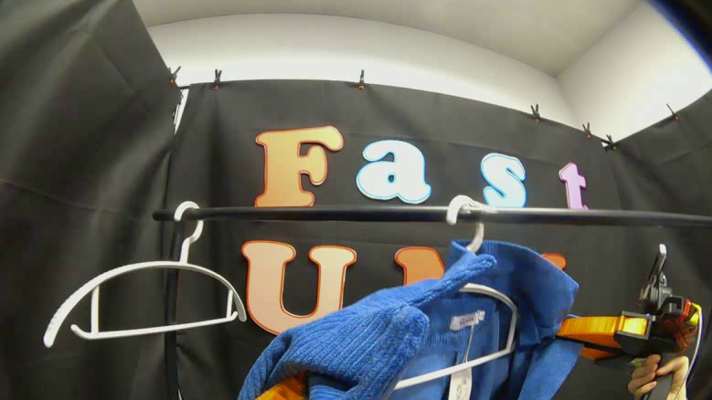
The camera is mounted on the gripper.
Query: Give me the range from the camera to the black rail near column 377, row 214.
Result: 28.9 cm
Query: how far away is the spot at pixel column 423, row 56 from the camera in this shot
Result: 149.6 cm
Query: Depth of the spot at pixel column 155, row 173 from the viewer?
Result: 76.5 cm
Query: What distance separates the spot at pixel column 223, row 180 from the camera?
Result: 85.7 cm
Query: Is distance camera to the spot at pixel column 303, row 236 smaller than 30 cm? Answer yes or no.
Result: No
